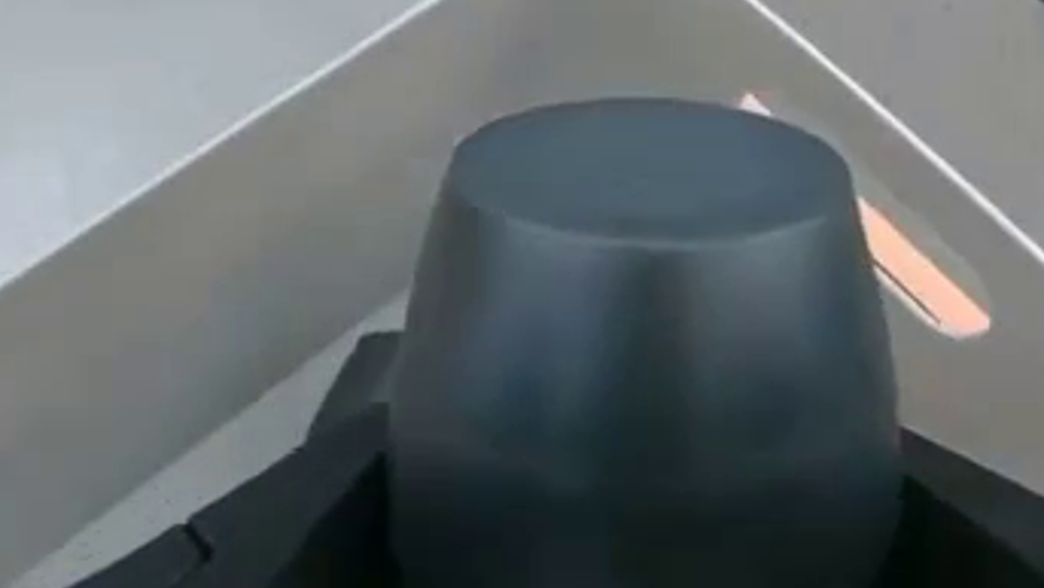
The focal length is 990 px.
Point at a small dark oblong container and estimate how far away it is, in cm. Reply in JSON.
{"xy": [649, 476], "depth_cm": 7.5}
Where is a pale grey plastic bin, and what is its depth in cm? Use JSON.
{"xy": [108, 394], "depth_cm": 16.4}
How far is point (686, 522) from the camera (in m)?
0.07
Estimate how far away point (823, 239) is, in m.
0.08
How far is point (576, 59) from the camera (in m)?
0.18
